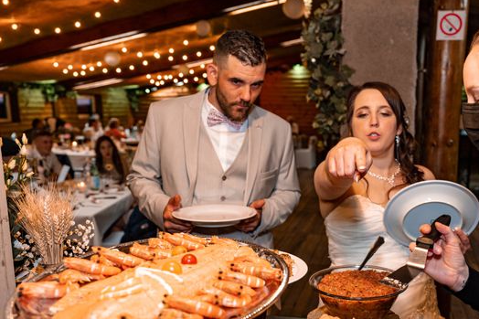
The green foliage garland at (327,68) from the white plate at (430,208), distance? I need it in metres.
2.42 metres
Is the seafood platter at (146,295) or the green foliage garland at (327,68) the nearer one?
The seafood platter
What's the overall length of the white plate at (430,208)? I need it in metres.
0.26 metres
